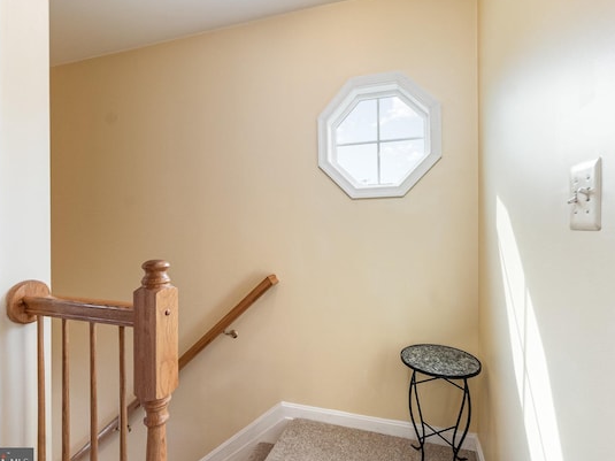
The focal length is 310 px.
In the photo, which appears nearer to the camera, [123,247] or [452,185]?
[452,185]

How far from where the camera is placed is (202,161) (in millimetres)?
2211

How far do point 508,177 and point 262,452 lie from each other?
1.93 m

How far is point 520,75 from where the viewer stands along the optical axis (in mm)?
942

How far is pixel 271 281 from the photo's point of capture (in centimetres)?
193

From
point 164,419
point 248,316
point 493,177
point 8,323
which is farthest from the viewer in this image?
point 248,316

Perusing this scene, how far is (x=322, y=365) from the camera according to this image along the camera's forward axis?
187 centimetres

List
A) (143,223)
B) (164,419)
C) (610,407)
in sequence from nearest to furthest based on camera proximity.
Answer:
(610,407) < (164,419) < (143,223)

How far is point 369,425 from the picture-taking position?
5.74 ft

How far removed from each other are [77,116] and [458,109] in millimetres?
2896

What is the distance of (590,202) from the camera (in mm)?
526

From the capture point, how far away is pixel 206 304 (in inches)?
86.3

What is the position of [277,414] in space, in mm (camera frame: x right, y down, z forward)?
(-180, 1139, 1935)

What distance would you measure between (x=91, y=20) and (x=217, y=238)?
64.7 inches

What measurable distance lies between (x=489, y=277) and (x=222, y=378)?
69.2 inches

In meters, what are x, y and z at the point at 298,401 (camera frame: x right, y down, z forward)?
(-0.05, 1.05, 1.91)

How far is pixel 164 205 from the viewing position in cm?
233

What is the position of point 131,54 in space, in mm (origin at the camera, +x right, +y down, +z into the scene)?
(-1338, -1345, 2430)

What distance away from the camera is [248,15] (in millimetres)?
1997

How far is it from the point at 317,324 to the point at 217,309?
2.39 ft

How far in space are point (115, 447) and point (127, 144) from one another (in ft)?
7.56

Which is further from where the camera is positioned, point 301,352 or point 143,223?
point 143,223

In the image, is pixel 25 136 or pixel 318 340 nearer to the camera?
pixel 25 136
